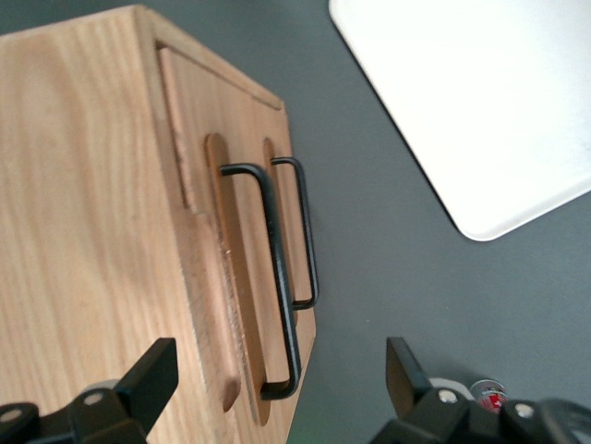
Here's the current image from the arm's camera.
Determine the axial distance between the fingertips and the black handle at <273, 390>.
Answer:
90 mm
In the wrist camera's image, what's the vertical gap between the black handle at <273, 390> and the gripper's pointing direction?
Answer:
down: 80 mm
Where is the black handle at <273, 390> left-right relative to the gripper fingers, and how far?
Answer:
left: 9 mm
